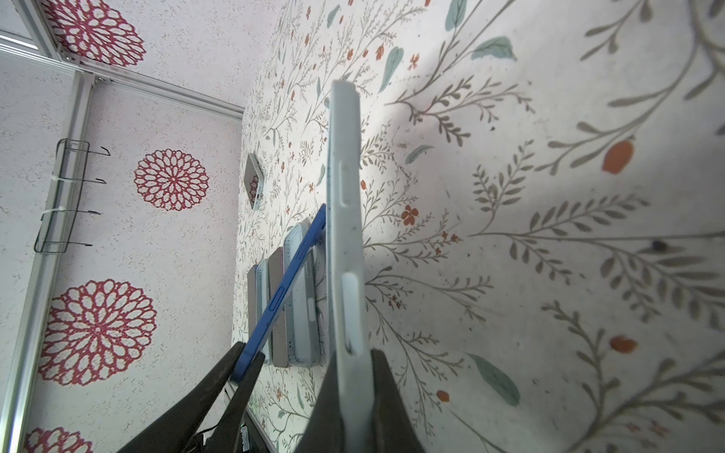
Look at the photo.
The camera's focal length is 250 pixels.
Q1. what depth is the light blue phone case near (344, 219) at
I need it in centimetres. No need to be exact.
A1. 8 cm.

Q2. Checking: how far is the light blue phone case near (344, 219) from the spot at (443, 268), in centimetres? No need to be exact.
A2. 9 cm.

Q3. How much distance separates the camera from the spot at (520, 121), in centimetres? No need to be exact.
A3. 12 cm.

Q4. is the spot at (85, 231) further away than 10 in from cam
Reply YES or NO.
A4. YES.

